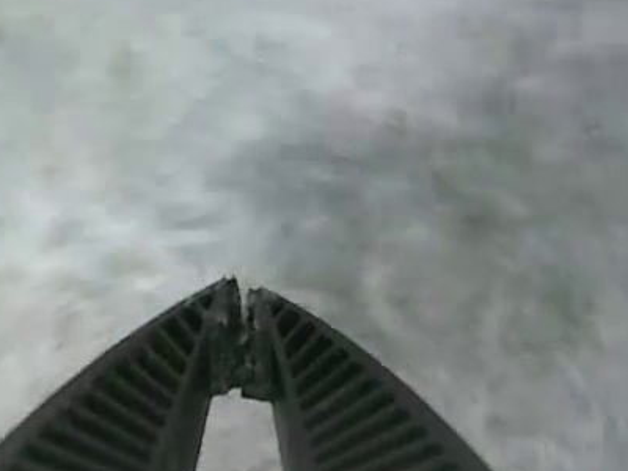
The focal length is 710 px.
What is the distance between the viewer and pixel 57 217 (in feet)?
0.448

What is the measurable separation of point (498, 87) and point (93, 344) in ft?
0.309

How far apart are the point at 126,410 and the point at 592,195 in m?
0.097

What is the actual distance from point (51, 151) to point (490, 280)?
0.090 meters

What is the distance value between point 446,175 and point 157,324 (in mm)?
62

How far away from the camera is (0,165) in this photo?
5.27 inches

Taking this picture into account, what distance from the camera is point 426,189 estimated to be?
0.139m

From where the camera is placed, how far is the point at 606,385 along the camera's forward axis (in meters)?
0.149

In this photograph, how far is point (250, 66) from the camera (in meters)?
0.133

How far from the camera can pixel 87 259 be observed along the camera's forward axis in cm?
13.8

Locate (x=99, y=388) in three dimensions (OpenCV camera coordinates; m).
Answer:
(-0.030, 0.021, 0.100)

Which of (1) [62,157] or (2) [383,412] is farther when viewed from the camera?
(1) [62,157]

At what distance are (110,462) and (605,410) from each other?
10.5 cm

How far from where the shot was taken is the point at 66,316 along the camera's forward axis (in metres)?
0.141

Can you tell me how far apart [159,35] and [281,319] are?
0.058m

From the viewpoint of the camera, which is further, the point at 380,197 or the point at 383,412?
the point at 380,197

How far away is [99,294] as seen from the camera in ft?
0.459

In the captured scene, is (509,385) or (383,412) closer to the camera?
(383,412)

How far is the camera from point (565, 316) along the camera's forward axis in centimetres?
14.6

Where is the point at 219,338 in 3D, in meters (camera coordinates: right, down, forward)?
(-0.016, 0.017, 0.119)

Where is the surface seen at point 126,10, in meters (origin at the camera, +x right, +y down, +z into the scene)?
(-0.035, -0.042, 0.129)
